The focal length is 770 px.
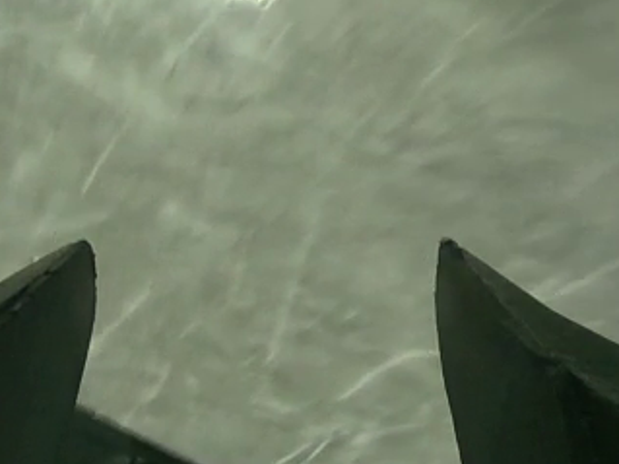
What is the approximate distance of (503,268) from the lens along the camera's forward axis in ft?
0.923

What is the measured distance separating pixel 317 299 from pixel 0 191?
14.5 centimetres

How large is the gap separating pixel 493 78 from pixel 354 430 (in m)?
0.168

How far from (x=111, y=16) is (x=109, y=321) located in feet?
0.464

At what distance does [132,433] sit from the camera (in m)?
0.380

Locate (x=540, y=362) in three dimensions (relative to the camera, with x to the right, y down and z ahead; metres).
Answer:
(0.027, 0.015, 0.090)

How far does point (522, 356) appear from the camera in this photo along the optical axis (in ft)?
0.309

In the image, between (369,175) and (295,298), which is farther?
(295,298)

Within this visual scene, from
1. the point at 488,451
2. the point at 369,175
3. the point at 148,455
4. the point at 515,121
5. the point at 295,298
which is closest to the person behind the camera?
the point at 488,451

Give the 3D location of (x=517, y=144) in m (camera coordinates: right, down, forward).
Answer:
(0.070, -0.030, 0.257)

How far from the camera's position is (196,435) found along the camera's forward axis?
368 millimetres

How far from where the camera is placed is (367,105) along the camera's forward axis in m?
0.264

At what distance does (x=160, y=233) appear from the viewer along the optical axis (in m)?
0.316

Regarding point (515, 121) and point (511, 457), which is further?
point (515, 121)

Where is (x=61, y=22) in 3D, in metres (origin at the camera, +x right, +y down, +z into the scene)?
(-0.094, -0.079, 0.280)

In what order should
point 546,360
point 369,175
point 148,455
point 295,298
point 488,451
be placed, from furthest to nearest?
point 148,455, point 295,298, point 369,175, point 488,451, point 546,360

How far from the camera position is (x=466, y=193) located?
0.887 ft

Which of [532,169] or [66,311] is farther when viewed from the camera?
[532,169]

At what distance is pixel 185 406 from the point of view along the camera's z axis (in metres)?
0.360

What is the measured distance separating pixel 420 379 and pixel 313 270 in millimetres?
63

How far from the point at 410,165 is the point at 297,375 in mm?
112

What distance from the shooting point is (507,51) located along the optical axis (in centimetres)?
24.3

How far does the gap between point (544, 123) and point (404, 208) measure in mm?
58
